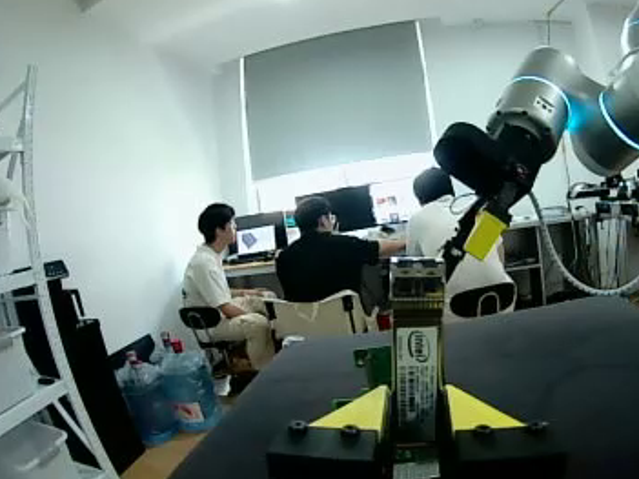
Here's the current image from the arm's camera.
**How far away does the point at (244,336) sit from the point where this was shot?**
1999 mm

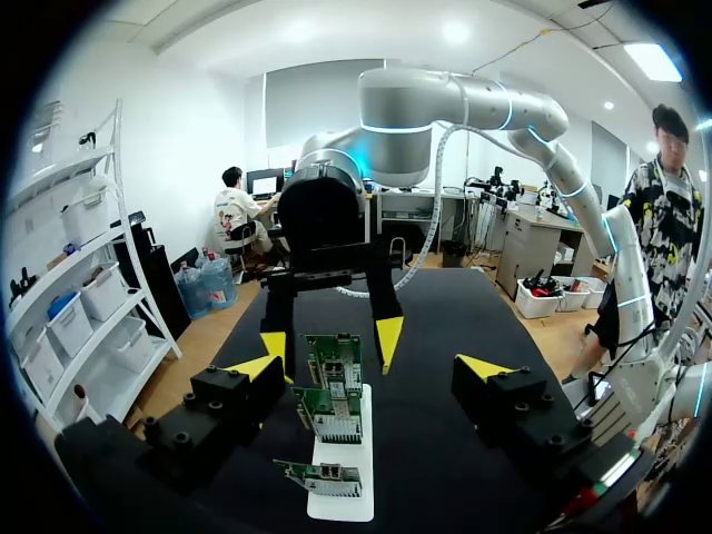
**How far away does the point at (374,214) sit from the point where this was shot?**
2723 mm

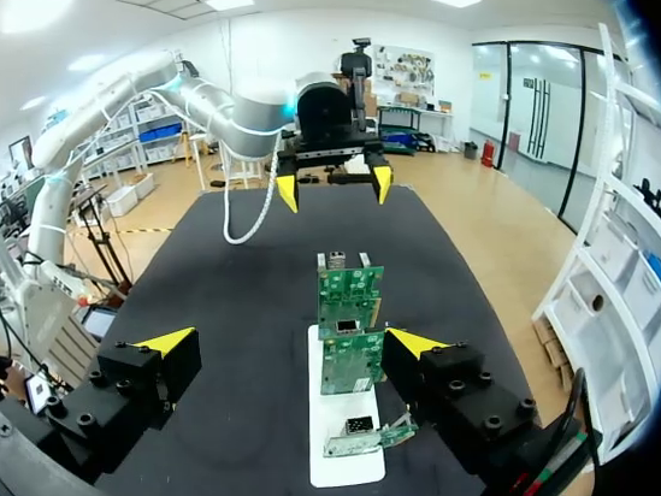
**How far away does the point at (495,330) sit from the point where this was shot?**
341 mm

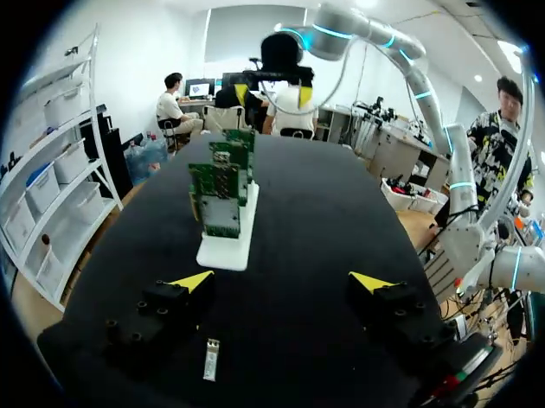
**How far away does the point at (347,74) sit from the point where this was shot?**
2256 mm

